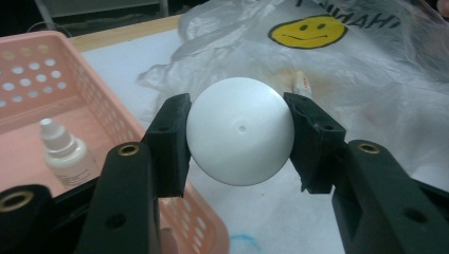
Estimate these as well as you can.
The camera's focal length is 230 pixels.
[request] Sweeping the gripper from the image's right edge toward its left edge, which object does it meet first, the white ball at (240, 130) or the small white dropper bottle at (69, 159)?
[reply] The white ball.
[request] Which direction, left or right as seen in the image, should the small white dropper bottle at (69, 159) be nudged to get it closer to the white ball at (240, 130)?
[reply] Right.
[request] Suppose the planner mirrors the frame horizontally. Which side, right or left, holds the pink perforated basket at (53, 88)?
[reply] Right.
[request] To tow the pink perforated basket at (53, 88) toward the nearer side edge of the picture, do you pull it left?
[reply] Yes.
